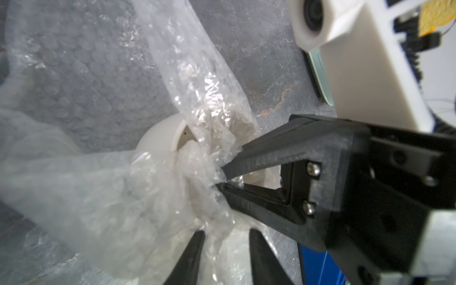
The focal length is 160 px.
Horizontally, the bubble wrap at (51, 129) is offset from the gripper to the left.
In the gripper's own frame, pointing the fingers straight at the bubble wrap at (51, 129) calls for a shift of 13.1 cm left and 4.4 cm up.
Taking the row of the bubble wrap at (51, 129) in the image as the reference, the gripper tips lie below it.
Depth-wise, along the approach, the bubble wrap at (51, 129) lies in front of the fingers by 4.9 cm.
